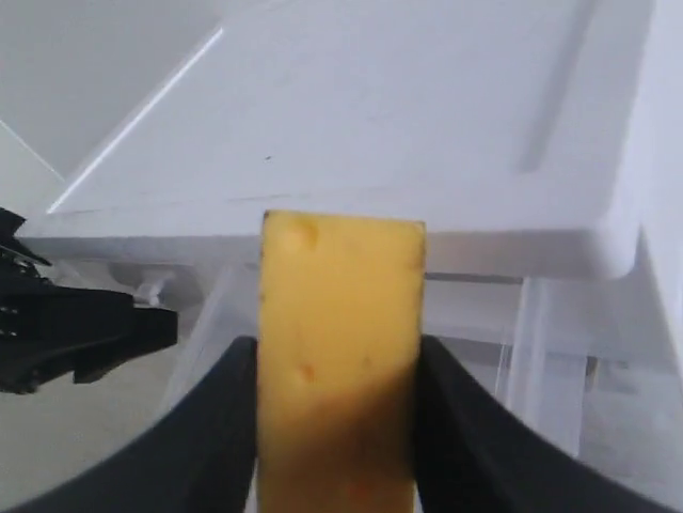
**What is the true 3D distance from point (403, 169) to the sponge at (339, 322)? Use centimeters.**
roughly 8.5 cm

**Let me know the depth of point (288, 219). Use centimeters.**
It's 10.0 cm away.

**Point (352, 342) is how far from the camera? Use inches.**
4.0 in, roughly.

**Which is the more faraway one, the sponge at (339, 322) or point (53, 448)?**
Looks like point (53, 448).

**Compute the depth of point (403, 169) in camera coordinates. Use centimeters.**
Looks like 17.4 cm.

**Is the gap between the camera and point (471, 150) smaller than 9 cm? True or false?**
false

